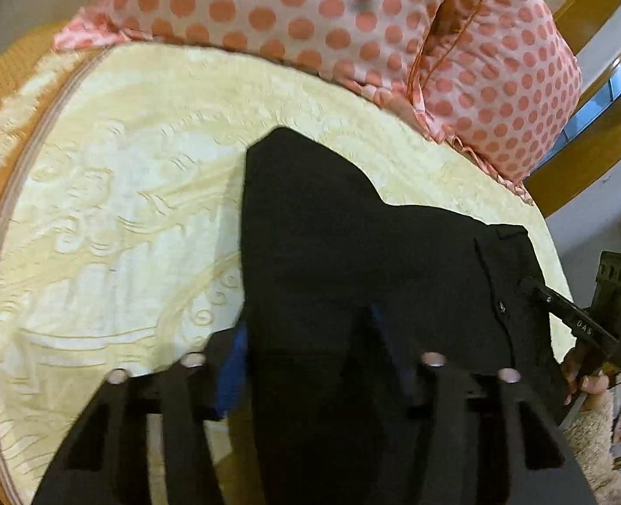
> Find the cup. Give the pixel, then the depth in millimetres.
not in the image
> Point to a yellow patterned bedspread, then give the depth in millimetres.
(118, 219), 107 mm
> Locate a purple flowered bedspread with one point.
no purple flowered bedspread in this image
